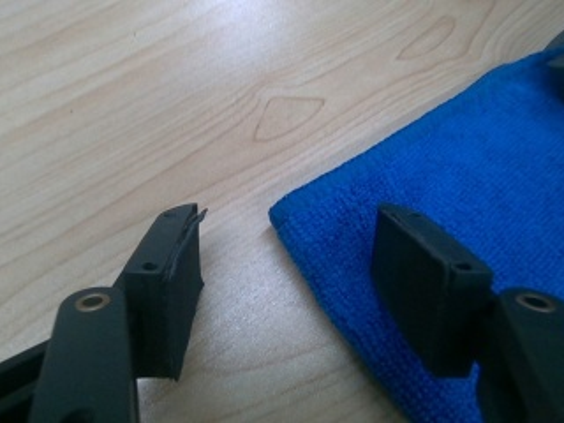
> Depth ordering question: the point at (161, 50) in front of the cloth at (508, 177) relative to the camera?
No
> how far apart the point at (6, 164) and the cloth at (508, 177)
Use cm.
About 15.4 centimeters, straight-line.
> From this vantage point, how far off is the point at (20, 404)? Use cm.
Looks like 5.6 centimeters.
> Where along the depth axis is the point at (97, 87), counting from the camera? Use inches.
Looks like 5.3 inches.
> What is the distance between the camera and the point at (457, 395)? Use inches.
The depth is 3.3 inches.
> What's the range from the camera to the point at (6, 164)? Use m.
About 0.117 meters from the camera.
